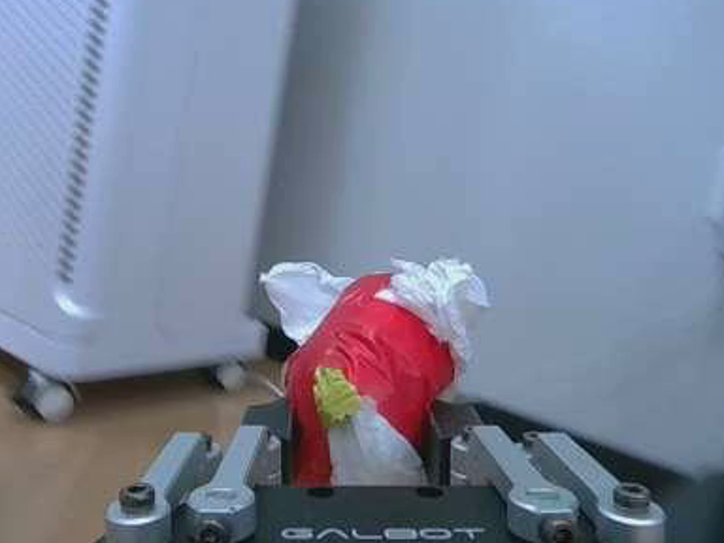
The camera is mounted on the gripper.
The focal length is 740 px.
The distance between the camera and the point at (707, 100) comes out to 0.879 metres.
From the lens, the point at (65, 78) is about 0.811 metres away.
The distance between the lens and the point at (462, 251) is 1.065 metres.
From the lens, the point at (670, 70) is about 0.902 metres away.
The point at (408, 91) appears at a camera distance of 1.122 metres.
